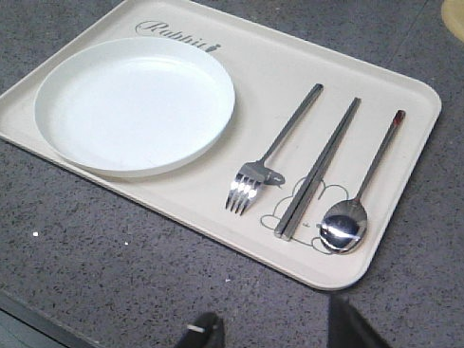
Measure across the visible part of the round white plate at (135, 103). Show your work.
Real size: about 18.3 cm
Edge pixels: (34, 107), (232, 107)
Apparent size = 232 - 34 = 198 px
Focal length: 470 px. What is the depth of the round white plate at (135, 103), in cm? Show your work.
Depth = focal length * real size / apparent size = 470 * 18.3 / 198 = 43.4 cm
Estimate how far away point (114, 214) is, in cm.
39.2
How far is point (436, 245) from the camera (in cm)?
38.6
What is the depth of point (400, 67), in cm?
51.7
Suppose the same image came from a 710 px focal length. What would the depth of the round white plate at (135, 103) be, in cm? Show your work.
Depth = focal length * real size / apparent size = 710 * 18.3 / 198 = 65.6 cm
